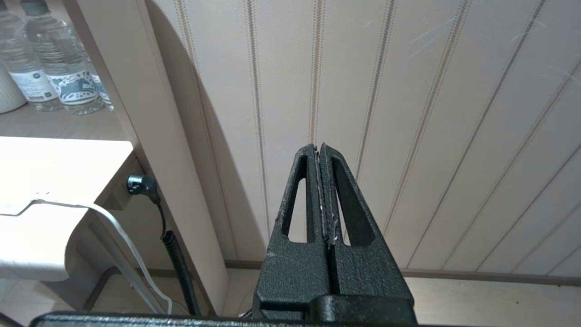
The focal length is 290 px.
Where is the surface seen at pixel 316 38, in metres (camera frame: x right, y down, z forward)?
(0.045, -0.220, 0.511)

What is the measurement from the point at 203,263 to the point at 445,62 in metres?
0.715

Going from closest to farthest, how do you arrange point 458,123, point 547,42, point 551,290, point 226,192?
point 547,42, point 458,123, point 226,192, point 551,290

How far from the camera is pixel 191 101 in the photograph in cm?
61.9

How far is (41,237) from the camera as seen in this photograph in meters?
0.353

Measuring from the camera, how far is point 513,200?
2.248ft

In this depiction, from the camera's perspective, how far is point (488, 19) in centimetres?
46.0

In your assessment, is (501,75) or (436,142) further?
(436,142)

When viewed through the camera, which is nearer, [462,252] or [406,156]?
[406,156]

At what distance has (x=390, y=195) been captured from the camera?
0.726 metres

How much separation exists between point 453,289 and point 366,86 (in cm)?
82.3

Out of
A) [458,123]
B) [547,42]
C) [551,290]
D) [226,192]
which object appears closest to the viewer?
[547,42]

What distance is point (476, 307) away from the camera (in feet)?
3.047

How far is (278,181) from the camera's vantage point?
0.746 m

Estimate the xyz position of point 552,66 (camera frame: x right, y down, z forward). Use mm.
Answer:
(448, -167, 492)

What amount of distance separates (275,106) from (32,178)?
1.377 feet

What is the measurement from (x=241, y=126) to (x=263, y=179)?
0.531ft

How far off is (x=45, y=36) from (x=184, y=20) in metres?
0.218

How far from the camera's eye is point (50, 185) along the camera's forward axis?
41.8cm

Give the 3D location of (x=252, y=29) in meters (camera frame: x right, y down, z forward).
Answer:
(-0.068, -0.236, 0.513)

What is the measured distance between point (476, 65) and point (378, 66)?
0.169 meters

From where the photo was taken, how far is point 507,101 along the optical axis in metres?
0.539
